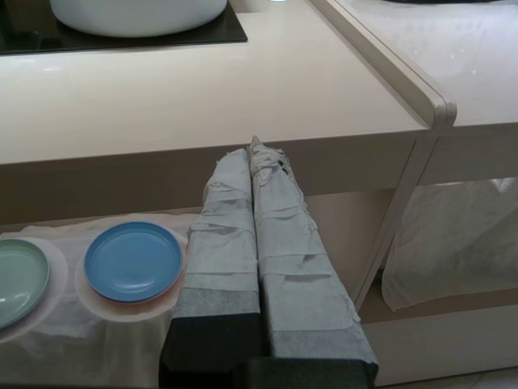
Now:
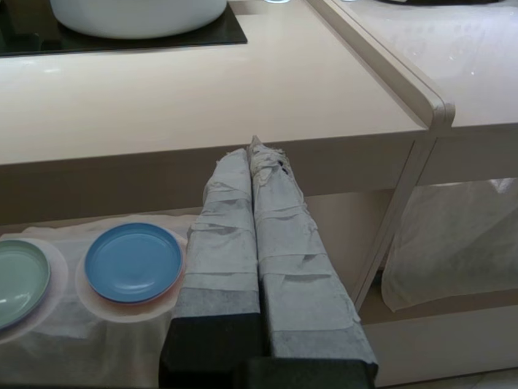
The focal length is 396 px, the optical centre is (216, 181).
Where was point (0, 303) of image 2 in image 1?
[0, 302]
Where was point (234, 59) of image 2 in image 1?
[234, 57]
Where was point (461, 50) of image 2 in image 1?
[462, 49]
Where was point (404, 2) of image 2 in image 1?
[406, 0]
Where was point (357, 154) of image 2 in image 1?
[358, 154]
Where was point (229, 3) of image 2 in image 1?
[229, 1]
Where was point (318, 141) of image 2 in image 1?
[318, 141]
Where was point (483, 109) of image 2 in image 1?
[485, 108]
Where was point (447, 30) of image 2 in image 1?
[449, 28]
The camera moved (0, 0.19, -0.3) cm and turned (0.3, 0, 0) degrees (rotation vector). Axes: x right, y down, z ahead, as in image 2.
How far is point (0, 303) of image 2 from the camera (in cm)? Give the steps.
Same point in image 1: (0, 302)
Lens distortion: small
Without the rotation = (0, 302) rotated by (-0.3, 0, 0) degrees = (0, 304)
Shift in y = 304 - 303 = 1 px, too small to triangulate
Depth ≈ 75.1 cm
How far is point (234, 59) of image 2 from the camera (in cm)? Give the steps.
Same point in image 1: (234, 57)
Lens distortion: small
Without the rotation = (234, 57) rotated by (-0.3, 0, 0) degrees = (234, 59)
Shift in x = 234 - 234 = 0 px, too small to triangulate
Depth ≈ 60.4 cm
